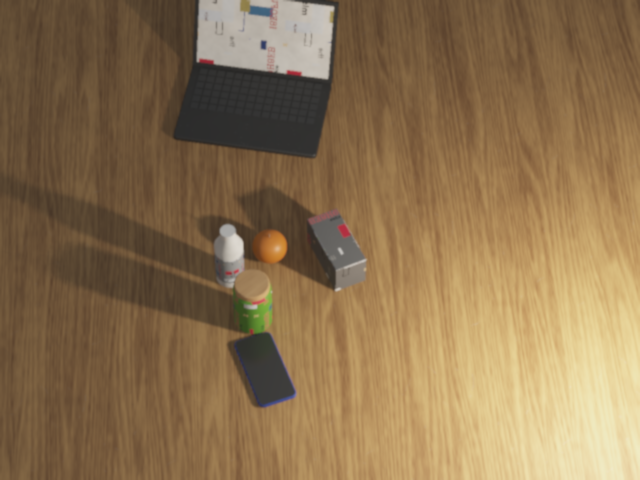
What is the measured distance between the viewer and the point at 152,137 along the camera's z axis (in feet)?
12.570

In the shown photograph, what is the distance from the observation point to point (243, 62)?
153.97 inches

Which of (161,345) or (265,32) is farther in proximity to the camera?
(265,32)

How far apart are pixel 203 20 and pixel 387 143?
18.45 inches

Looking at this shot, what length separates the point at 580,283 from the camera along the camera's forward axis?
362.1 centimetres

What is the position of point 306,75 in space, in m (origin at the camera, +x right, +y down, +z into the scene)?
(-0.029, -0.349, 3.903)

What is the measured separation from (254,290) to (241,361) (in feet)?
0.480

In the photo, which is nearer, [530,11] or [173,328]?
[173,328]

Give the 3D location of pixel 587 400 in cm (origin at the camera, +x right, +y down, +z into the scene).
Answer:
(50.3, 30.2, 346.4)

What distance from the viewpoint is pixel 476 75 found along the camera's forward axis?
393.5 centimetres

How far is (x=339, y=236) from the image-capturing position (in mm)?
3596

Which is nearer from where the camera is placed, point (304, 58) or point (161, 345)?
point (161, 345)

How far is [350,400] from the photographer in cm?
346.2

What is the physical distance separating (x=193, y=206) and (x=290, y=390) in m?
0.482

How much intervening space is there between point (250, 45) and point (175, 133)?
253 millimetres

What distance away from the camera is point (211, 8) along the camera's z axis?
151.95 inches

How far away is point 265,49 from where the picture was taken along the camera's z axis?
388.8cm
